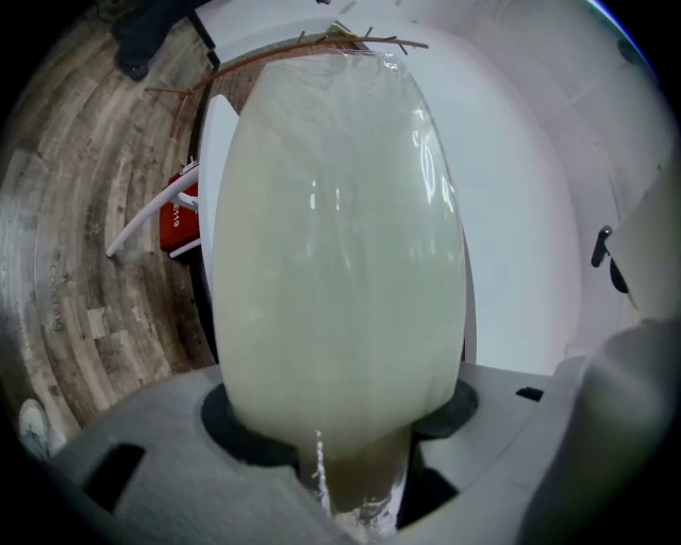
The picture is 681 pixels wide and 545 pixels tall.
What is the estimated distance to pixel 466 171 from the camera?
57.4 centimetres

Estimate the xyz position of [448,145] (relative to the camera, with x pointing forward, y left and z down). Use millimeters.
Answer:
(572, -528, -611)

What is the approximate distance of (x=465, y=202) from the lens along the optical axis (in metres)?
0.580

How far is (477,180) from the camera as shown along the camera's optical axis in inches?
22.55

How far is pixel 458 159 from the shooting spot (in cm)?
57.3

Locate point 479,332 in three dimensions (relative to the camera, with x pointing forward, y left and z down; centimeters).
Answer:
(59.8, -66.8, 29.8)

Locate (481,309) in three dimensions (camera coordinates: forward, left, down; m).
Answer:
(0.594, -0.659, 0.180)

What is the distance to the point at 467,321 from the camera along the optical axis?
65.5 centimetres

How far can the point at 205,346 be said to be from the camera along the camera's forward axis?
26.99 inches

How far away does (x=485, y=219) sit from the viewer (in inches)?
22.77

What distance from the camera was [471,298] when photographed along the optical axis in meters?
0.611

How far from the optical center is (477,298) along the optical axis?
59.3 cm
